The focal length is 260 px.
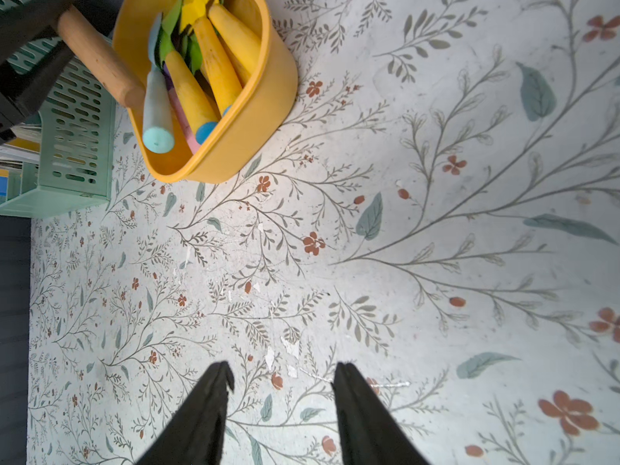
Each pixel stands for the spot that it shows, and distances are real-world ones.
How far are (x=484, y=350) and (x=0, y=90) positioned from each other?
0.368m

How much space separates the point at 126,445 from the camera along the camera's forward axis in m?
0.330

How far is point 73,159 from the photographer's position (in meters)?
0.354

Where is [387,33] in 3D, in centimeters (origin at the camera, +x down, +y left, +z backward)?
(-14.3, -5.8, -20.5)

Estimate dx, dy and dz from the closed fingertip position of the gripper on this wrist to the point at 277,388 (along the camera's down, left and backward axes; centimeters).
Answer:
(7.9, 2.0, -13.4)

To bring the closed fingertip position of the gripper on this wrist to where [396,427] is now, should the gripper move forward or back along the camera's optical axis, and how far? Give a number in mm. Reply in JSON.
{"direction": "back", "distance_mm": 29}

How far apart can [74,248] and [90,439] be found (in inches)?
11.91

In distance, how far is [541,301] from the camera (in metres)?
0.158

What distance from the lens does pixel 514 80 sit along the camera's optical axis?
0.553ft

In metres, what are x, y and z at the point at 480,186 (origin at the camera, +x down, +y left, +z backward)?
(-0.027, -0.104, -0.173)

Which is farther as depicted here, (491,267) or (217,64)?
(217,64)

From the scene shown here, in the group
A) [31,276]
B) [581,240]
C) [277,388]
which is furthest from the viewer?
[31,276]

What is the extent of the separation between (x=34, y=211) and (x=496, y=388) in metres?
0.725

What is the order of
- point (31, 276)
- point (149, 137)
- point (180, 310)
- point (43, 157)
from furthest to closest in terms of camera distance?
point (31, 276), point (43, 157), point (180, 310), point (149, 137)

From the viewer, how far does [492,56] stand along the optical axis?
17.4 cm

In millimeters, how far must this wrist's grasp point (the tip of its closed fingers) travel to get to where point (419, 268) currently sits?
124

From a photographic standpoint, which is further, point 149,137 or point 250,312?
point 250,312

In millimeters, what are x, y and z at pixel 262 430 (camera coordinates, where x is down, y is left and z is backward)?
(166, 45, -234)

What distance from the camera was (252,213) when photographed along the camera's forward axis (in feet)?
0.838

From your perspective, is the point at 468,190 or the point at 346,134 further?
the point at 346,134

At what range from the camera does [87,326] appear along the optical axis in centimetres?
40.5

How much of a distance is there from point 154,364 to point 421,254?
0.332 meters

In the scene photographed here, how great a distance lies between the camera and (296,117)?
0.239 m

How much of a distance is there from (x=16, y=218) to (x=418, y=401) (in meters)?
0.907

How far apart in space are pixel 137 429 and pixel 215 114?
0.378 metres

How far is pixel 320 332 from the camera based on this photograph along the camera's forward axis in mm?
214

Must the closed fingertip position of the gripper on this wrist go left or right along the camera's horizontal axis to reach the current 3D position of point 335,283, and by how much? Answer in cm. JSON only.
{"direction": "right", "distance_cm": 2.8}
